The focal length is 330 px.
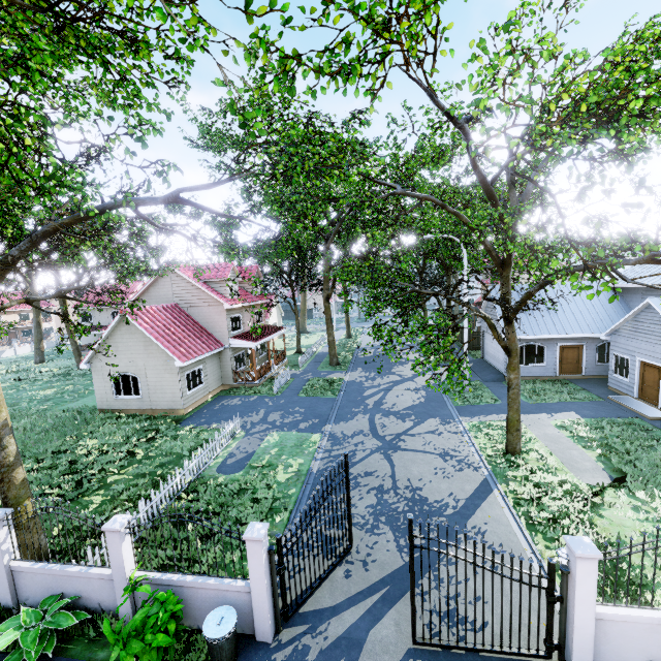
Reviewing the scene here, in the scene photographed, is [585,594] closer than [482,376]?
Yes

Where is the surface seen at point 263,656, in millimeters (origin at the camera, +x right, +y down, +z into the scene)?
(-1381, 6755, 6852)

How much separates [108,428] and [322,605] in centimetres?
1565

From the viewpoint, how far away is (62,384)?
29.4 meters

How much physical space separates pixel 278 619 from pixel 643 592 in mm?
8253

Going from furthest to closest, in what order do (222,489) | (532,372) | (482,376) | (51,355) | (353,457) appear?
1. (51,355)
2. (482,376)
3. (532,372)
4. (353,457)
5. (222,489)

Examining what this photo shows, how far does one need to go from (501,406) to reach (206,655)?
17280 millimetres

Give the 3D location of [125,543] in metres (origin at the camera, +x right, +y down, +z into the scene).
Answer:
(-4.63, 4.82, 7.46)

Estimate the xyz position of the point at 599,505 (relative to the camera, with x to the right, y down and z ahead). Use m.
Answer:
(8.46, 5.51, 10.40)

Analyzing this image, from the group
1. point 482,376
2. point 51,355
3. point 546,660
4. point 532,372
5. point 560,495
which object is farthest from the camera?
point 51,355

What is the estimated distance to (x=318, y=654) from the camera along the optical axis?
22.4 feet

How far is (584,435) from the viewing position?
47.9ft

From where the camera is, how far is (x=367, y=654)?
6773 mm

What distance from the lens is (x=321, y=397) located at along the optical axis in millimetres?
22438

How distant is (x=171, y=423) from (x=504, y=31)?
20.3m

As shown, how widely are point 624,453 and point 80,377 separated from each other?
40130 millimetres

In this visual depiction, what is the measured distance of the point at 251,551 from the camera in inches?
269

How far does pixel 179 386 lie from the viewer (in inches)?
789

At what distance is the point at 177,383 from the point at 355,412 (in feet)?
35.8

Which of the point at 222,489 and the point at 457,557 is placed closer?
the point at 457,557

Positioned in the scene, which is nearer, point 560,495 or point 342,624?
point 342,624

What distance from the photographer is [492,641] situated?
657 cm

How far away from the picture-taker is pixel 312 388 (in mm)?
23875
